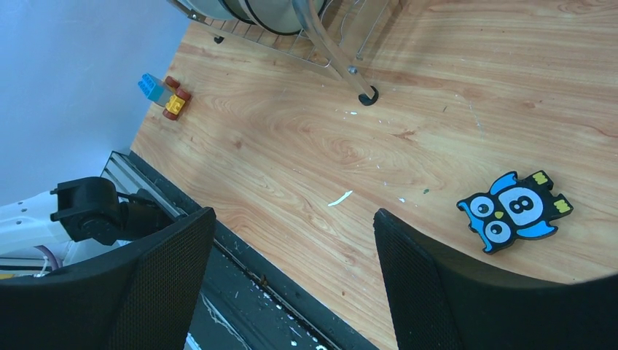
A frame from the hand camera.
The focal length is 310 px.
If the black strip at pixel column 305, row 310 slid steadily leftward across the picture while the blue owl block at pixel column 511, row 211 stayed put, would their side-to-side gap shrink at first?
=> no
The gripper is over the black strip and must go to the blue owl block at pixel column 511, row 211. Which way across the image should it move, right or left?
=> right
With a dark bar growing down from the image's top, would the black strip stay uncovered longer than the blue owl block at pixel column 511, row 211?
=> yes
